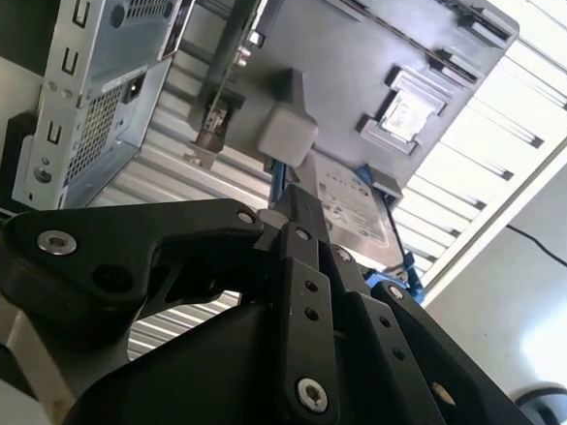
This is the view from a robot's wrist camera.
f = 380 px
Depth of point <491, 164> from the viewer? Measure in mm. Digits only.
378
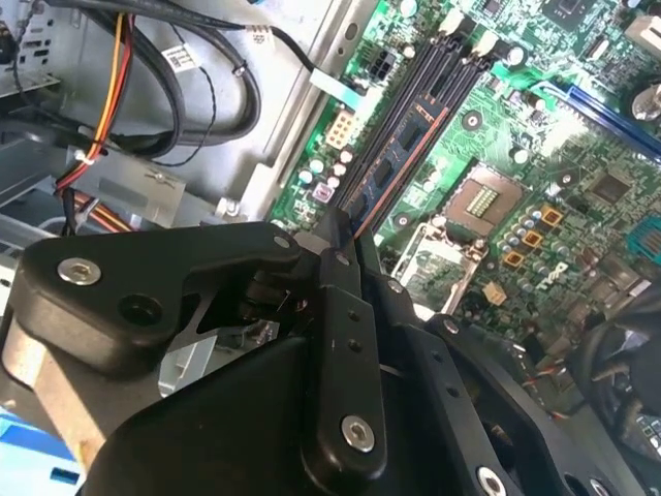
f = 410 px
Depth of point <79, 308> from the viewer? Measure in mm. Digits only.
63
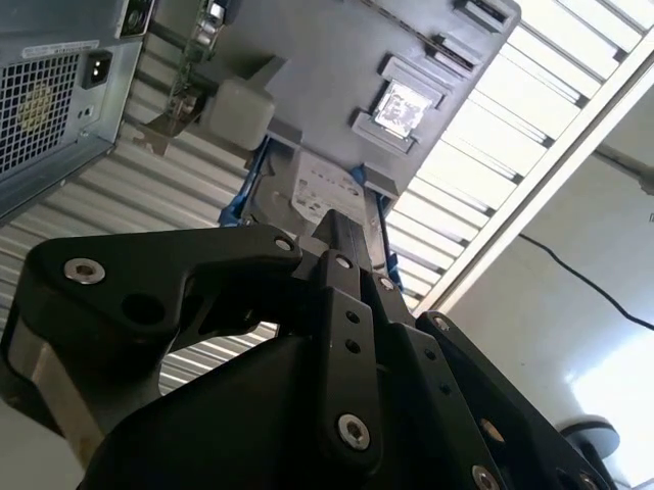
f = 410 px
Depth of point <415, 221> from the viewer? Measure in mm. Digits only.
398
